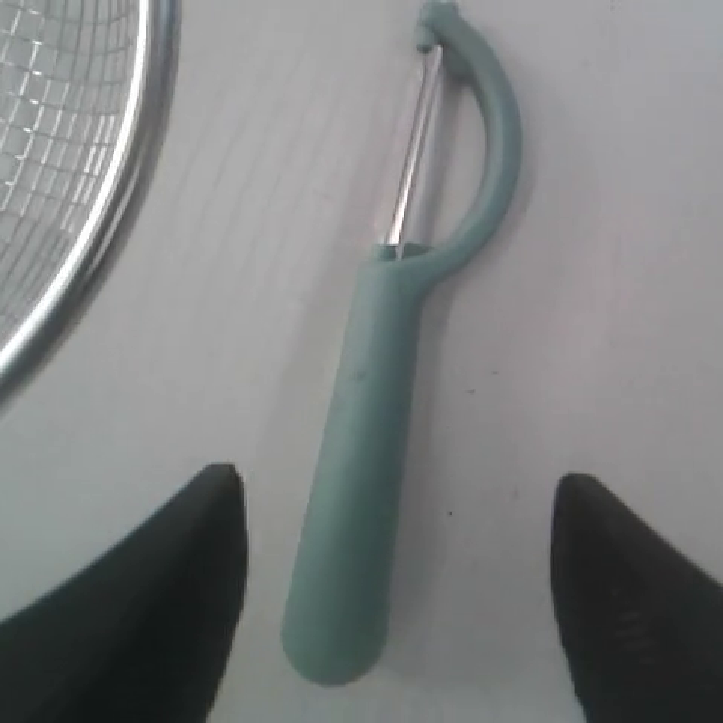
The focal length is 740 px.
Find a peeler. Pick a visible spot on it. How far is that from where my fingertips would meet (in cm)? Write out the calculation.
Where the fingertips would meet: pixel (412, 537), depth ≈ 12.0 cm
Peeler: pixel (338, 603), depth ≈ 17.0 cm
Forward = object depth − fingertip depth = 17.0 − 12.0 = 5.0 cm
Right of the fingertips ≈ -1.6 cm
Down from the fingertips ≈ 2.9 cm
Total distance = √(forward² + right² + down²) = √(5.0² + (-1.6)² + 2.9²) = 6.0 cm
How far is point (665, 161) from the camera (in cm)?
19.9
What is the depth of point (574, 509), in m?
0.10
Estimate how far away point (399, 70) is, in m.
0.19
